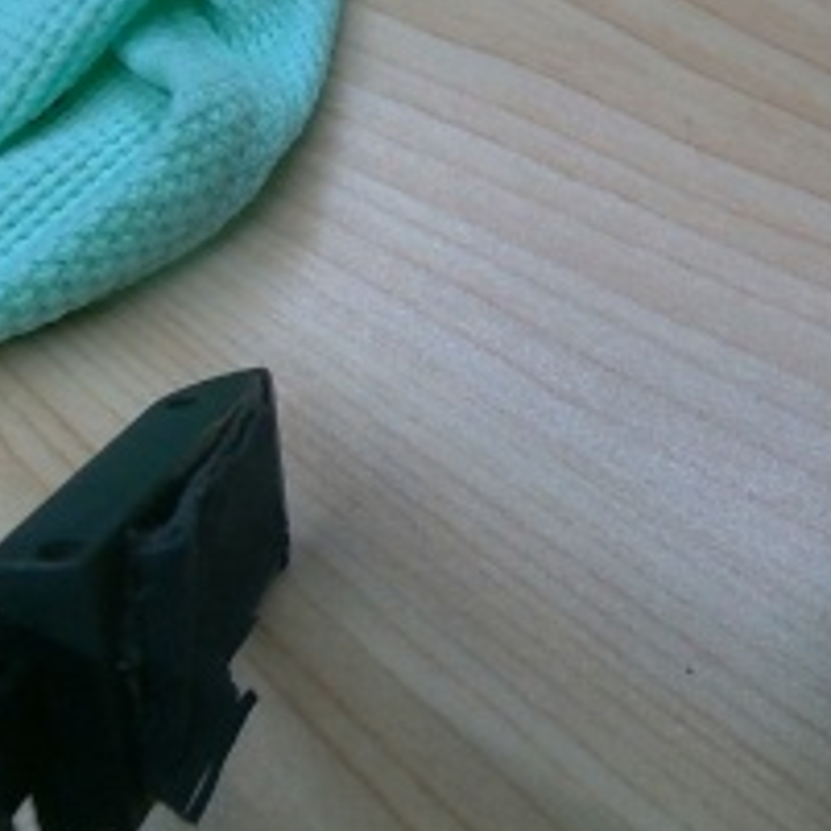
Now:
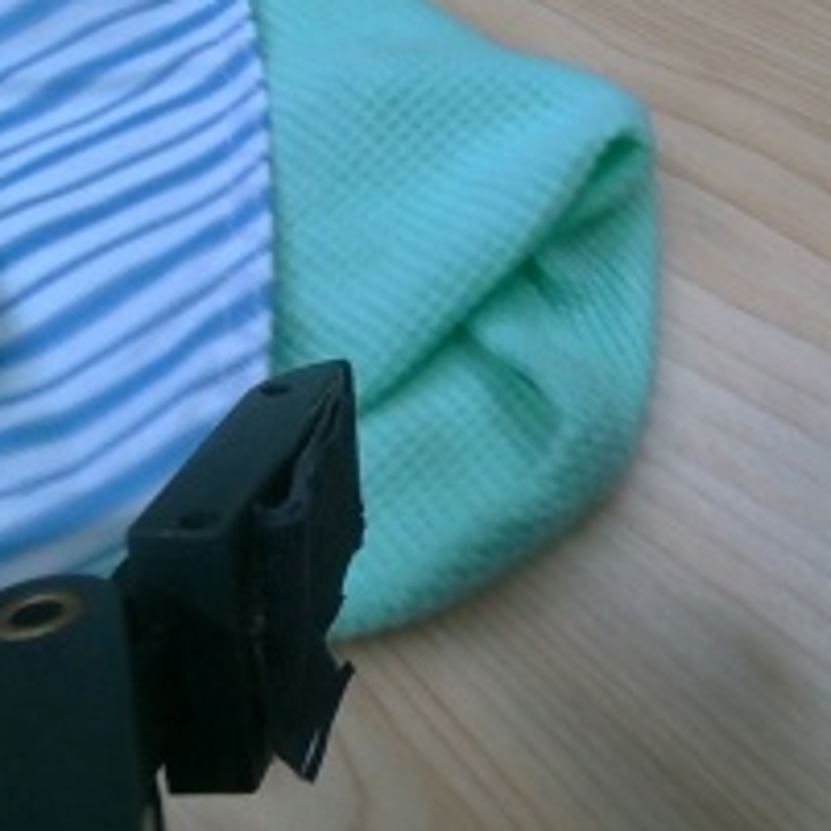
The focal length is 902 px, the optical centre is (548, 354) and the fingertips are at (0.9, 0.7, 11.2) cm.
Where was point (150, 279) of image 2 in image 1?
out of view
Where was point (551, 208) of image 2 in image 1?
out of view
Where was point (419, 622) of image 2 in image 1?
[29, 333]
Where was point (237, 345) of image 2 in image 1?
out of view
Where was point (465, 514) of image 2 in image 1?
[80, 215]
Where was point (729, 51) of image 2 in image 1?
out of view
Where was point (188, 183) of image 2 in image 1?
out of view
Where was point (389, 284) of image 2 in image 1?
[26, 9]
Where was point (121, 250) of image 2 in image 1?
out of view
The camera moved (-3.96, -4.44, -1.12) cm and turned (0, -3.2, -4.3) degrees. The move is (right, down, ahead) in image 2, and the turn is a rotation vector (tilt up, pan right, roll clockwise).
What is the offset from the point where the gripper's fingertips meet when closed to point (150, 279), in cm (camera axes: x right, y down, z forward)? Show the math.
In image 1: out of view, so can't triangulate
Depth by eye ≈ 14.2 cm
Right of the camera = (x - centre x) * depth / focal length = (150 - 548) * 14.2 / 902 = -6.3 cm
Down from the camera = (y - centre y) * depth / focal length = (279 - 354) * 14.2 / 902 = -1.2 cm
From the fingertips = (right, down, depth) - fingertips = (-6.3, -1.2, 14.2) - (0.9, 0.7, 11.2) = (-7.2, -1.9, 3.0) cm
Is that point where the fingertips would close? no
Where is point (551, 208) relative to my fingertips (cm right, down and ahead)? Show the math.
In image 1: out of view, so can't triangulate
Depth by eye ≈ 14.3 cm
Right of the camera = (x - centre x) * depth / focal length = (551 - 548) * 14.3 / 902 = 0.0 cm
Down from the camera = (y - centre y) * depth / focal length = (208 - 354) * 14.3 / 902 = -2.3 cm
From the fingertips = (right, down, depth) - fingertips = (0.0, -2.3, 14.3) - (0.9, 0.7, 11.2) = (-0.9, -3.0, 3.1) cm
Is that point where the fingertips would close? no
